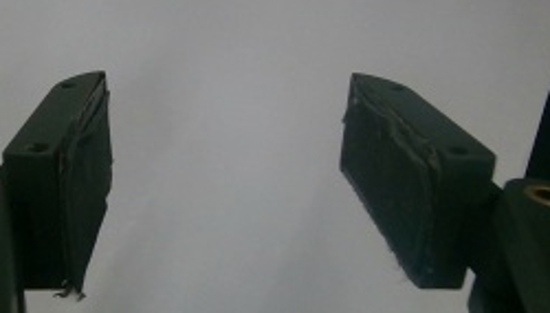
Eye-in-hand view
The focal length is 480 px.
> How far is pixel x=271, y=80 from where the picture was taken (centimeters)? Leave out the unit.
20
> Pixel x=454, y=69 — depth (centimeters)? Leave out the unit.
23
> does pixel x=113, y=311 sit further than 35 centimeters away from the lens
No
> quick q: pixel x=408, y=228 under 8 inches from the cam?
Yes
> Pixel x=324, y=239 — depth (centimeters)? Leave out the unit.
19
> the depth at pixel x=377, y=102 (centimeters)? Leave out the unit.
10
